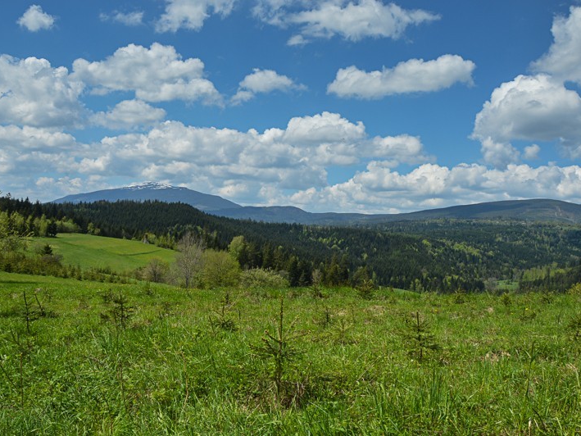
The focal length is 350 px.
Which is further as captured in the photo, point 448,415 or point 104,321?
point 104,321

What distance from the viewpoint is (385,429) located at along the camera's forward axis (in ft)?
10.8

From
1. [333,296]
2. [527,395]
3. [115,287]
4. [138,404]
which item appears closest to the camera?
[527,395]

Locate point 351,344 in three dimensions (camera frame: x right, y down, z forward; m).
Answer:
(1.43, 2.97, 8.23)

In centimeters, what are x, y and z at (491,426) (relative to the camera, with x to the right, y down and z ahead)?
(194, 202, 342)

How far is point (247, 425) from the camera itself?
3780 millimetres

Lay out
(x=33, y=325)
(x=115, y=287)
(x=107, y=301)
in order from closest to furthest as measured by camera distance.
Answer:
1. (x=33, y=325)
2. (x=107, y=301)
3. (x=115, y=287)

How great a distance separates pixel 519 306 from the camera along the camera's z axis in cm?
1609

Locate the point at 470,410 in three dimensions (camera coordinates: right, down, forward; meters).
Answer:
(1.98, 2.12, 3.89)

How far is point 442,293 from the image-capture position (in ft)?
72.1

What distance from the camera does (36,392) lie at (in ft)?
16.1

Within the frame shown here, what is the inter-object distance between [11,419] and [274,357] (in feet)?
10.5

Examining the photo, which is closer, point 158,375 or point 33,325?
point 158,375

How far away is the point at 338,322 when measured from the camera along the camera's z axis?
1110 centimetres

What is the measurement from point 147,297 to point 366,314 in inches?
479

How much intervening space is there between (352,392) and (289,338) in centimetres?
109

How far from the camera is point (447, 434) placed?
3.28 meters

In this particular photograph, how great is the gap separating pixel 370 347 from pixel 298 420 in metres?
4.67

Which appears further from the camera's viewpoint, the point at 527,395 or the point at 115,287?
the point at 115,287

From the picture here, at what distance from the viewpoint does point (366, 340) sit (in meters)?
8.81

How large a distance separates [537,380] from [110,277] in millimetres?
59078

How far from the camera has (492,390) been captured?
457 centimetres

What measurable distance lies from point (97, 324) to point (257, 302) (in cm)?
775
